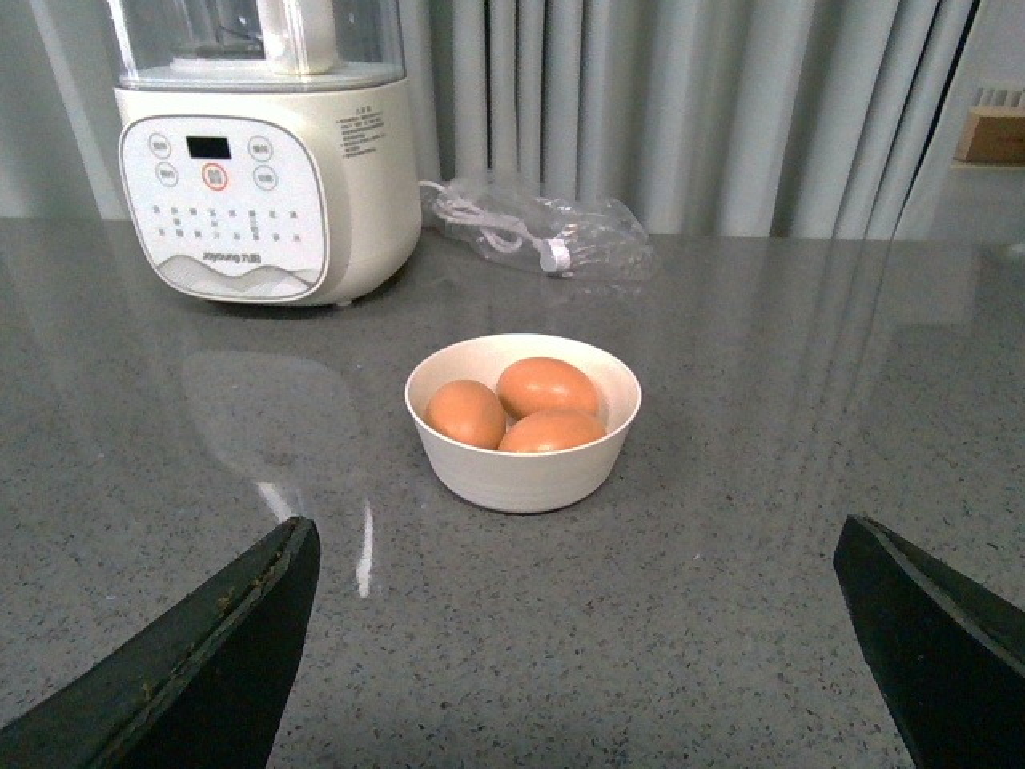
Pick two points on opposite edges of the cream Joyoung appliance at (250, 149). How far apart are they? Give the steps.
True size ≈ 21.4 cm
Opposite edges: (120, 160), (410, 137)
Size in the image = √((410 - 120)² + (160 - 137)²) = 291 px
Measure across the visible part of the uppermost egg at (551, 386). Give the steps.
True size ≈ 5.3 cm
Opposite edges: (497, 390), (593, 384)
Size in the image = √((593 - 497)² + (390 - 384)²) = 96 px
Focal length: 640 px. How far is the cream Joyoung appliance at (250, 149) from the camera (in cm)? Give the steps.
Depth = focal length · true size / size in the image = 640 · 21.4 / 291 = 47.1 cm
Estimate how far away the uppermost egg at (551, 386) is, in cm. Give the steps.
Depth = focal length · true size / size in the image = 640 · 5.3 / 96 = 35.3 cm
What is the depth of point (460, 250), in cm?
65.9
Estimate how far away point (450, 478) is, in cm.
31.1
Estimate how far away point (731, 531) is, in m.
0.30
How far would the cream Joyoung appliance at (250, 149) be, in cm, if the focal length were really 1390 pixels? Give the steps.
Depth = focal length · true size / size in the image = 1390 · 21.4 / 291 = 102.2 cm
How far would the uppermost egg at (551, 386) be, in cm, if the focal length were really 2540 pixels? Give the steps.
Depth = focal length · true size / size in the image = 2540 · 5.3 / 96 = 140.2 cm
